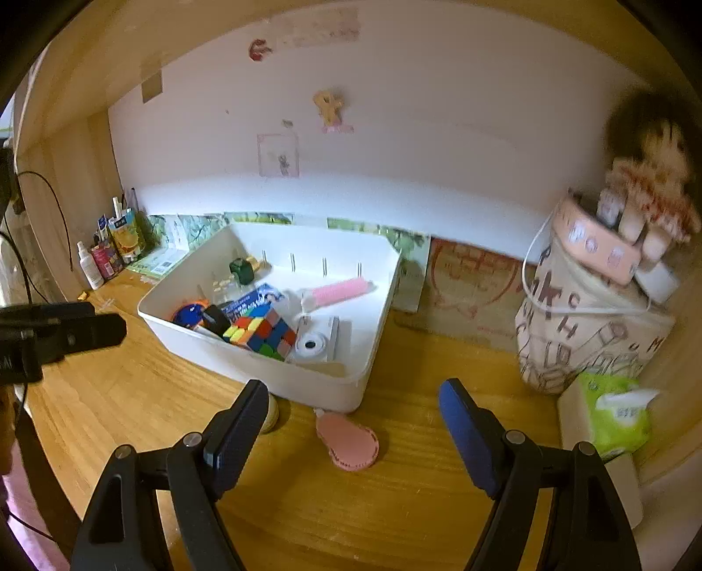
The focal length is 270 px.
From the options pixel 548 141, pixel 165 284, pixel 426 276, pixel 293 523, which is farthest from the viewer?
pixel 426 276

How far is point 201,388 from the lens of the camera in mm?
292

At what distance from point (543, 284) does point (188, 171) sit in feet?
1.994

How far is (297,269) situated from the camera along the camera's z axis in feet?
1.506

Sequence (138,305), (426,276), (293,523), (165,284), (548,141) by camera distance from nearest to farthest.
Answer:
(293,523) < (548,141) < (138,305) < (165,284) < (426,276)

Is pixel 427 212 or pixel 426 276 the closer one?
pixel 427 212

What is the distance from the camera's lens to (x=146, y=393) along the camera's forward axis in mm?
278

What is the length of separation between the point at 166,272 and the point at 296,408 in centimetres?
44.3

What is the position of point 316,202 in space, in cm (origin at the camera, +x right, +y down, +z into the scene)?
(-5.6, -15.9, 37.9)

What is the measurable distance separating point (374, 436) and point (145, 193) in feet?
2.309

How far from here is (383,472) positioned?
0.749ft

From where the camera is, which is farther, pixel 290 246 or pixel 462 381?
pixel 290 246

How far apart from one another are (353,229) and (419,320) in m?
0.163

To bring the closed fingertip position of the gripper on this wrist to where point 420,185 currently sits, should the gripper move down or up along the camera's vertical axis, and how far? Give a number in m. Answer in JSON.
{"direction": "up", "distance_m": 0.196}

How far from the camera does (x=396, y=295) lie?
16.21 inches

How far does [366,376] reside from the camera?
0.235m

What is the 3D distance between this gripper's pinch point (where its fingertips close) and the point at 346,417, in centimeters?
15.3

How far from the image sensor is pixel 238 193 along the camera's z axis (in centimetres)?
40.6

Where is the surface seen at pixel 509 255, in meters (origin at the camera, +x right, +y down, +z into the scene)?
(0.218, -0.075, 0.332)

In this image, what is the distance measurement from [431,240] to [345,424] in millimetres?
263

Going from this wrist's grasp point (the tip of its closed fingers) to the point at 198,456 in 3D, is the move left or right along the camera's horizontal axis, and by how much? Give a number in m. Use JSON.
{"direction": "left", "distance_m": 0.049}

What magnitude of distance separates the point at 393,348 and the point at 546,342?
0.630ft

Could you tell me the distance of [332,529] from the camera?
186mm

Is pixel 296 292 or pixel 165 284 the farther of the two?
pixel 296 292

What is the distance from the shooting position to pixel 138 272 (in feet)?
1.627

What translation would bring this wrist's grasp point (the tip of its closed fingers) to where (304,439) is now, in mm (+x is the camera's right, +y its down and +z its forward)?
(-53, 98, 125)

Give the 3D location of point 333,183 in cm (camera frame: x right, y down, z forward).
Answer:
(-3.0, -17.6, 35.2)
